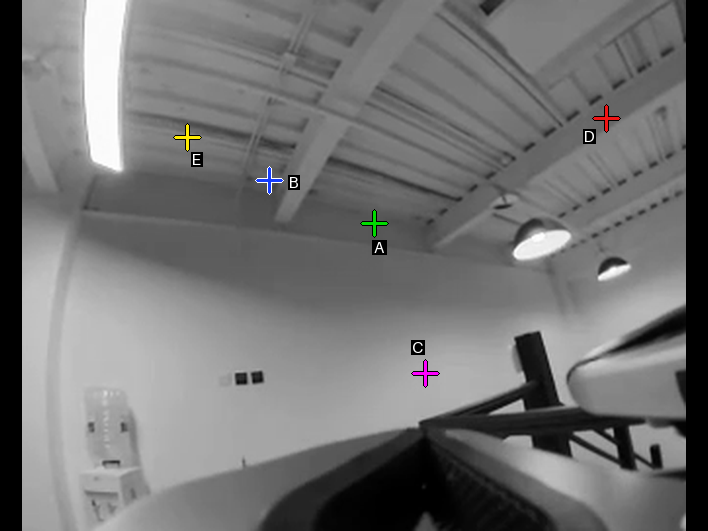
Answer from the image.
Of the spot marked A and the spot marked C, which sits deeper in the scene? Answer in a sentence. Out of the spot marked A and the spot marked C, the one further from the camera is the spot marked A.
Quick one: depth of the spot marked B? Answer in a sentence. Relative to the camera, the spot marked B sits at a depth of 246 centimetres.
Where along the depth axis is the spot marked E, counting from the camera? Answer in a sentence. From where the picture was taken, the spot marked E is about 191 centimetres away.
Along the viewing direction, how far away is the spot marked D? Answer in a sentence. The distance from the camera to the spot marked D comes out to 161 centimetres.
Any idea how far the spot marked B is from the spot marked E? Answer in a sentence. Measured point to point, the spot marked B and the spot marked E are 74 centimetres apart.
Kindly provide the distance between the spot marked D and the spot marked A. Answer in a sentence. A string stretched from the spot marked D to the spot marked A would measure 233 centimetres.
